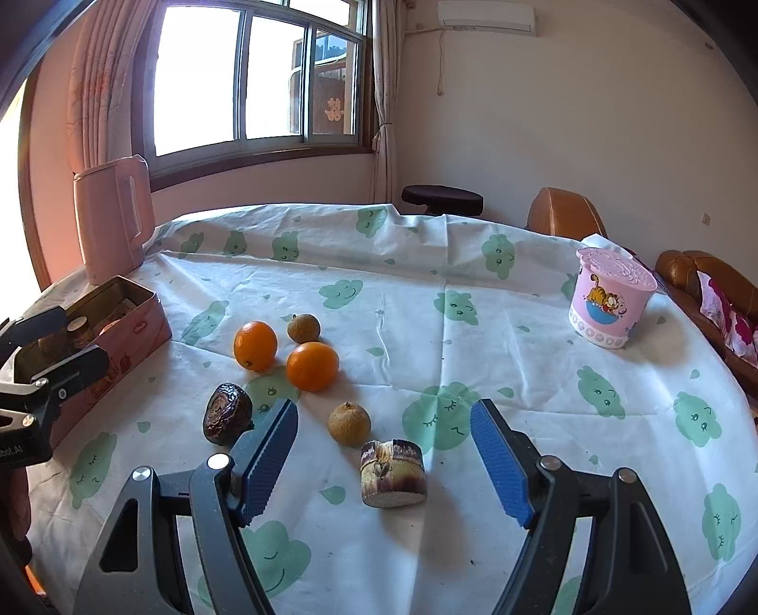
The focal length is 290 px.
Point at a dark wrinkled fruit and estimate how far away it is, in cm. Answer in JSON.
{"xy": [227, 417], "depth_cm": 14.7}
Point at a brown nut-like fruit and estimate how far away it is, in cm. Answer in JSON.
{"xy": [348, 426], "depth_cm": 15.4}
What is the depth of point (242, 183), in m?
1.231
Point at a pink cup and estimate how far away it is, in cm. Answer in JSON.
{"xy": [614, 289], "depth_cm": 21.4}
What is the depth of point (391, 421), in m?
0.177
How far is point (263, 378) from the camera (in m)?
0.204
